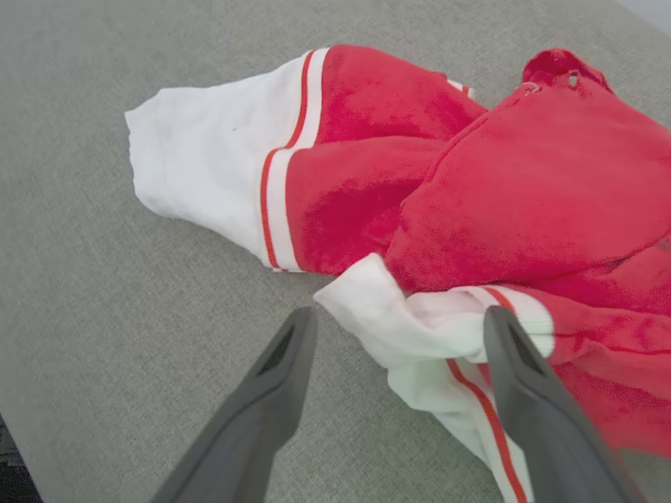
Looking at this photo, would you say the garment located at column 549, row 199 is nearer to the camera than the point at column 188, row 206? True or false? True.
